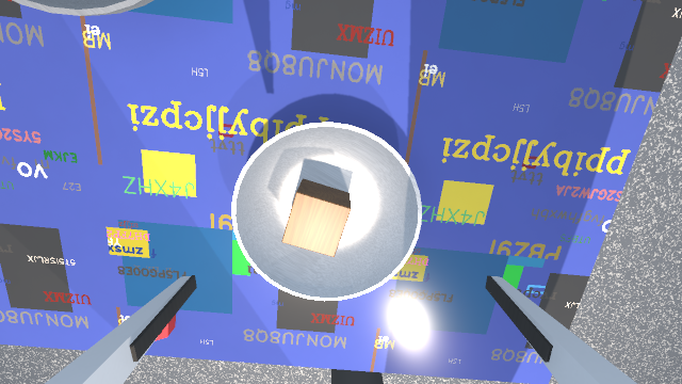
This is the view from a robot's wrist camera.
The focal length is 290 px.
### Which has more distance from the camera: the cube near [318, 218] or the bowl near [368, 227]?
(1) the bowl (2) the cube
1

### Depth of the surface at [279, 207] from the viewer?
(1) 37.5 cm (2) 57.2 cm (3) 24.6 cm
3

### Depth of the surface at [555, 108] from the viewer?
(1) 23.2 cm (2) 47.7 cm (3) 11.3 cm
1

### how far away is the bowl near [368, 227] from the cube near [318, 218]
(1) 2.8 cm (2) 13.2 cm (3) 6.1 cm
3

### Compare the depth of the surface at [555, 140] and the surface at [668, 197]; which is closer to the camera?
(1) the surface at [668, 197] (2) the surface at [555, 140]
2

### How far into the scene is the surface at [577, 63], counting from the camera?
(1) 22.3 cm (2) 32.5 cm
1

### What depth does the camera see the surface at [506, 178] at?
(1) 36.1 cm (2) 77.0 cm (3) 24.7 cm (4) 52.7 cm
3

### I'd like to know the distance between the surface at [621, 148] and the surface at [506, 178].
(1) 9.4 cm (2) 61.6 cm (3) 17.6 cm (4) 33.0 cm
1

